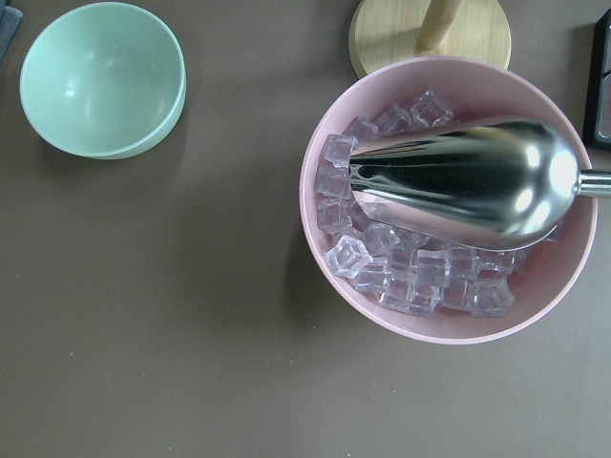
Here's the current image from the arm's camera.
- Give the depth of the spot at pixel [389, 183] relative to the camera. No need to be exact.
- 12 in.
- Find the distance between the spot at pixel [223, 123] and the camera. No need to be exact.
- 16 in.
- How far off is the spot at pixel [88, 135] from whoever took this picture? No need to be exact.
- I'd estimate 16 in.
